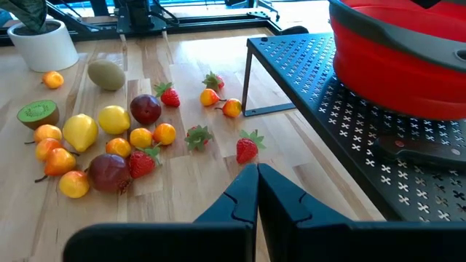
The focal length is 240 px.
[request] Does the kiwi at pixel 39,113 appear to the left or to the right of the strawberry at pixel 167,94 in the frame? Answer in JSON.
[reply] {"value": "left"}
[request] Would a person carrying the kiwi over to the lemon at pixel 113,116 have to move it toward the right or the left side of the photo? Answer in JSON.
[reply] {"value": "right"}
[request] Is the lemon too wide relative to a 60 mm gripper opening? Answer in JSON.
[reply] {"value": false}
